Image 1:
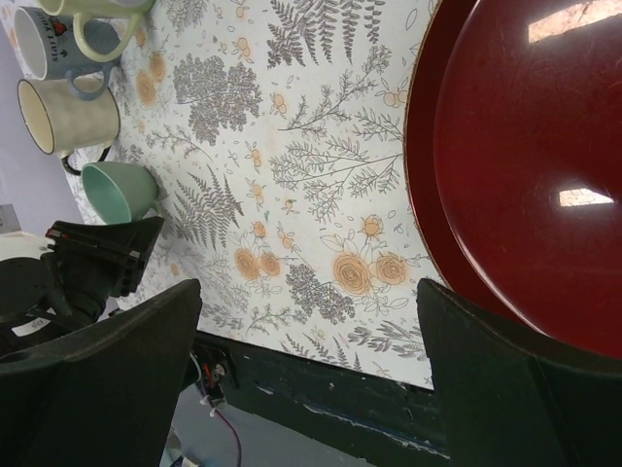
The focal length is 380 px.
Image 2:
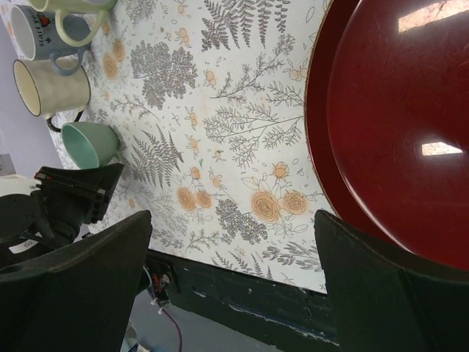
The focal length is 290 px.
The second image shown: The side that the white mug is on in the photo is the left.
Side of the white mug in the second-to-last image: left.
